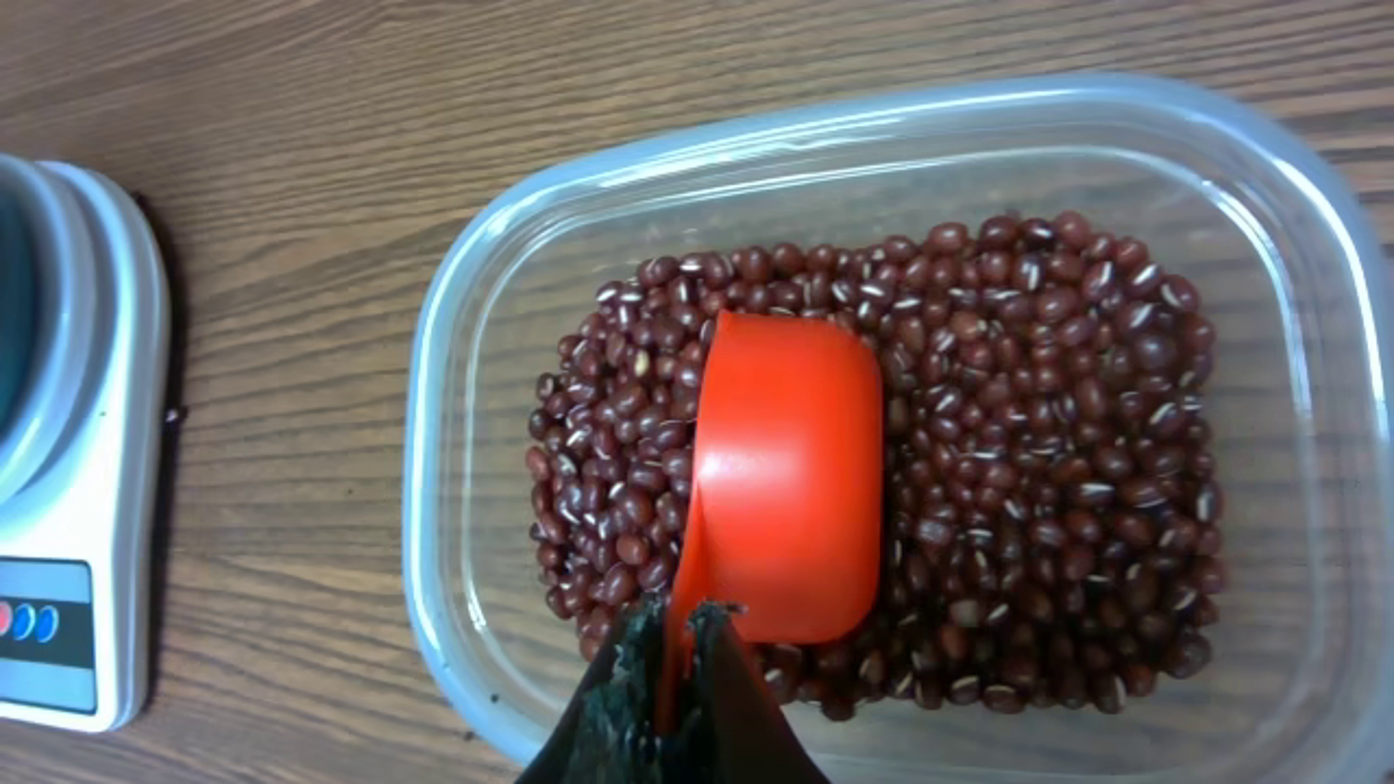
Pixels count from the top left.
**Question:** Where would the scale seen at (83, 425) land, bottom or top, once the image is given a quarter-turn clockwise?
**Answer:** top

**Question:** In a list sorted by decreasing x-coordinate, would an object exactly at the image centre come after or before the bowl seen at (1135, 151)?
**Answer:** after

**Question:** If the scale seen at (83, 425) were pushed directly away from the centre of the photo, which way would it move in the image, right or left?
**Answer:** left

